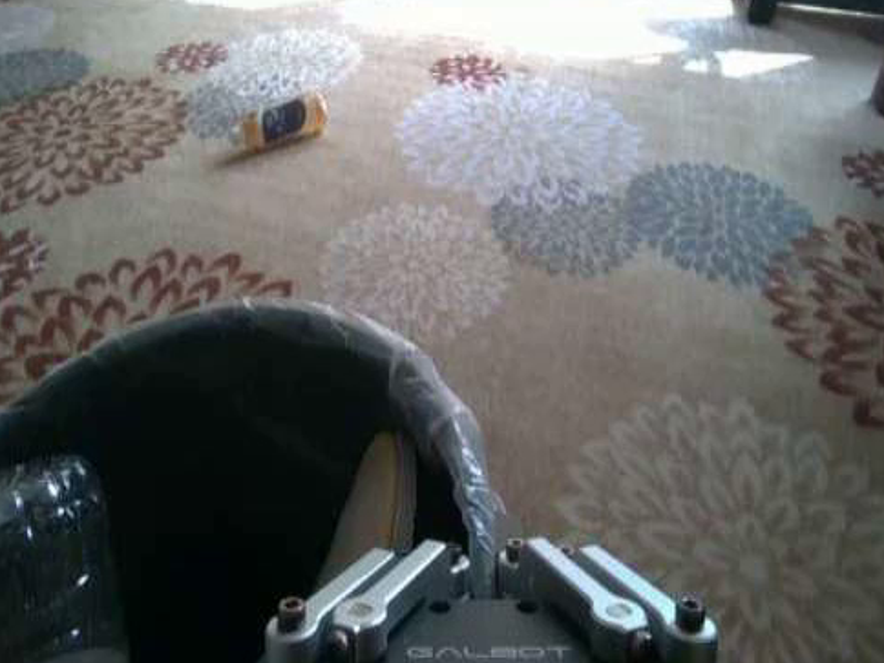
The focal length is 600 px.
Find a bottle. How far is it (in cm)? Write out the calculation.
Pixel: (296, 119)
Edges: (236, 136), (325, 110)
Size in pixels = √((325 − 236)² + (136 − 110)²) = 93 px
Actual size ≈ 20.4 cm
Distance from the camera = focal length × actual size / size in pixels = 600 × 20.4 / 93 = 131.6 cm
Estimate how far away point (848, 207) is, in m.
1.193
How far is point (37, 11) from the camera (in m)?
1.996
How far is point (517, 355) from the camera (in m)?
0.903
